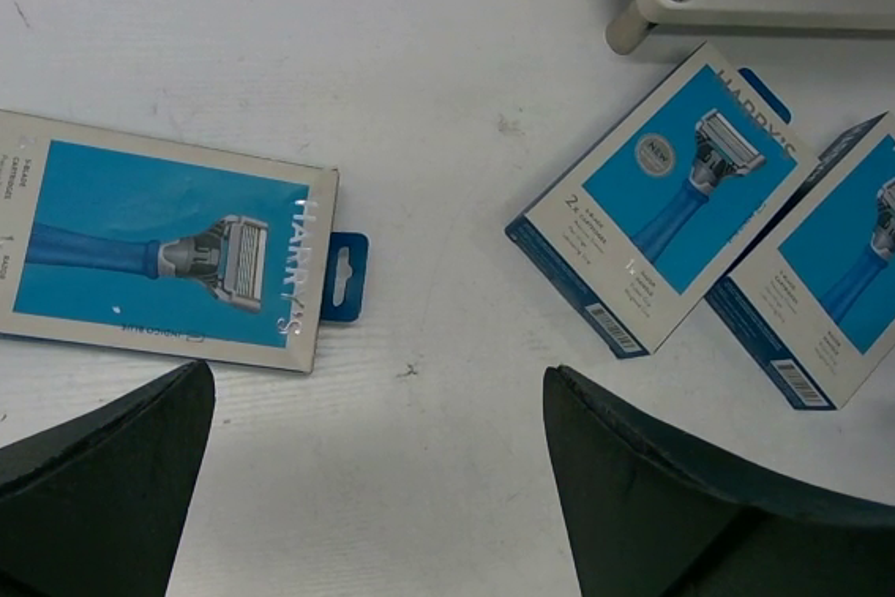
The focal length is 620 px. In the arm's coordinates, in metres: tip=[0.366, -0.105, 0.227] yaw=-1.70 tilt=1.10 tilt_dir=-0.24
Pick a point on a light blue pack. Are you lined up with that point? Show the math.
Light blue pack: pixel (641, 226)
Going straight down, the gripper lands at: (316, 405)
Gap right in the picture ≈ 0.188 m
Gap up in the picture ≈ 0.109 m
Picture right, in the arm's axes = (cos(yaw), sin(yaw)) = (cos(-1.70), sin(-1.70)) = (-0.129, -0.992)
Picture up, in the arm's axes = (-sin(yaw), cos(yaw)) = (0.992, -0.129)
Move = gap right × picture right + gap up × picture up = 0.188 × (-0.129, -0.992) + 0.109 × (0.992, -0.129) = (0.084, -0.201) m
Goal = tip + move = (0.366, -0.105) + (0.084, -0.201) = (0.450, -0.306) m
Length of the move = √(0.084² + (-0.201)²) = 0.218 m
Lined up (within 0.02 m)? 0.218 ≥ 0.02, so no
